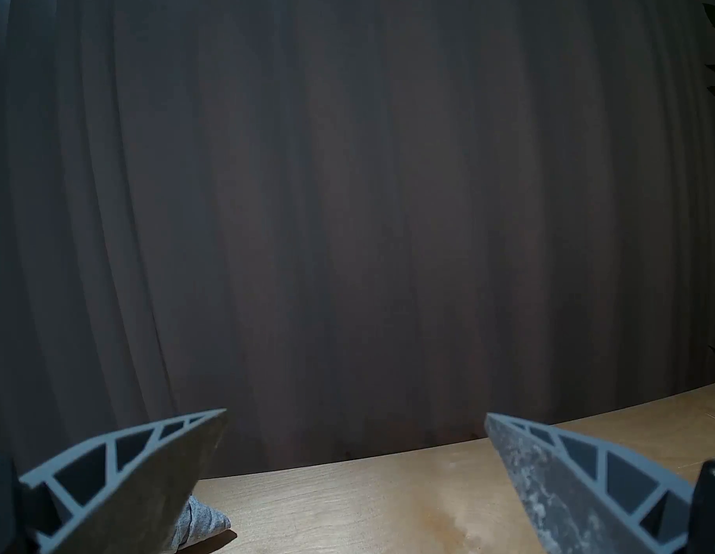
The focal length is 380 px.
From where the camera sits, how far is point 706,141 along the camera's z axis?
3.078 feet

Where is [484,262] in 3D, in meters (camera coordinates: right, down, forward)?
(0.334, -0.042, 1.001)

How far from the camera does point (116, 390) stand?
94.2 cm

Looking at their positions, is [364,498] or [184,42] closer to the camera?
[364,498]

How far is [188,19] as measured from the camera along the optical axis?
2.998 ft

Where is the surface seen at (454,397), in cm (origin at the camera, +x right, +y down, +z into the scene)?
(27.9, 34.0, 105.5)

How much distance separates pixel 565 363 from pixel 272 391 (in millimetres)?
803

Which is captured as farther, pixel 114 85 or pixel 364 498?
pixel 114 85

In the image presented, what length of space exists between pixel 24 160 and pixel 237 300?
27.54 inches

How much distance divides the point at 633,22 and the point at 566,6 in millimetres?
216

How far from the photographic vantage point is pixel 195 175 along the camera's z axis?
94.4 cm

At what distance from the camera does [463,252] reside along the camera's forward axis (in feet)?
3.285

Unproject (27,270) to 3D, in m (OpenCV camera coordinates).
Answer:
(-0.888, -0.029, 0.913)

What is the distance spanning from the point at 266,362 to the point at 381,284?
14.53 inches

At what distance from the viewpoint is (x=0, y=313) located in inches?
35.84

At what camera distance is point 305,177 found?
971 mm

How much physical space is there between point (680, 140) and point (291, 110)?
105.4 cm

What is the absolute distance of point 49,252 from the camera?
36.32 inches

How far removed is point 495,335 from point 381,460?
2.182 ft

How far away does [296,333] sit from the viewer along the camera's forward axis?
38.50 inches

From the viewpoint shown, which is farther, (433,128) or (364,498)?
(433,128)
